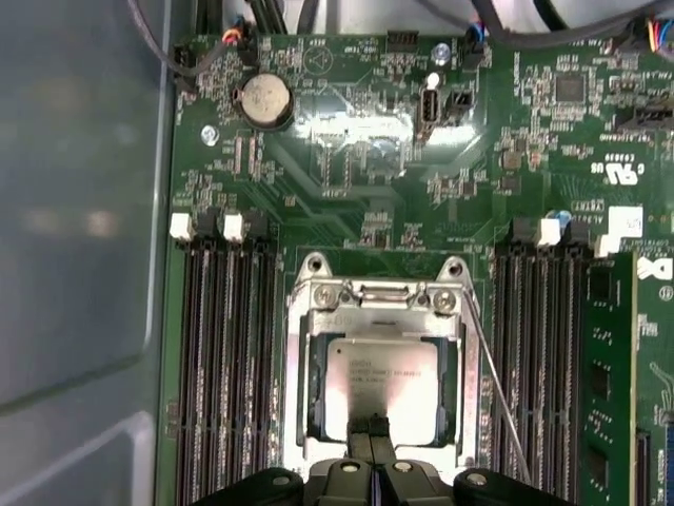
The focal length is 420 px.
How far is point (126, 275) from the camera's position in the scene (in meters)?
0.151

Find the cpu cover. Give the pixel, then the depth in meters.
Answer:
[294,390], 0.166 meters

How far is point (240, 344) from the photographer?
0.168m

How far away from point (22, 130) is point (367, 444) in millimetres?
129

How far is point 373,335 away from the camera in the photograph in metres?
0.160

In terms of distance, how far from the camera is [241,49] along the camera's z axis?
16.2cm

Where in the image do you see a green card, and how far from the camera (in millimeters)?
[605, 369], 143 millimeters

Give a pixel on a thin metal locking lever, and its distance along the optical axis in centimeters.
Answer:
(498,385), 16.2 centimeters

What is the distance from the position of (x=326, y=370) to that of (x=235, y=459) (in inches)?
2.11

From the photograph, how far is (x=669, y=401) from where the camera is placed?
160 mm

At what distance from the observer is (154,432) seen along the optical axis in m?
0.170

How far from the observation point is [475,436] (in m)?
0.163

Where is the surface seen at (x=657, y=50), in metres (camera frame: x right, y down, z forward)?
(0.116, -0.075, 0.149)

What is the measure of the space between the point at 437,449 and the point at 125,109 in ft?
0.556

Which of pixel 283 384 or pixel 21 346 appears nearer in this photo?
pixel 21 346

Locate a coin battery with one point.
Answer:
(262, 100)

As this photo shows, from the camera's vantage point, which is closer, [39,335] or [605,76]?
[39,335]

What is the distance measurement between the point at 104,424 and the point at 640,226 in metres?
0.211

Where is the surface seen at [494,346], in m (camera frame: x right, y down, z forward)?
(0.062, 0.034, 0.162)

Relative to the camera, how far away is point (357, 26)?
187 mm

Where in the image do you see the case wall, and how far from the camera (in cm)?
(75, 210), 12.3 cm
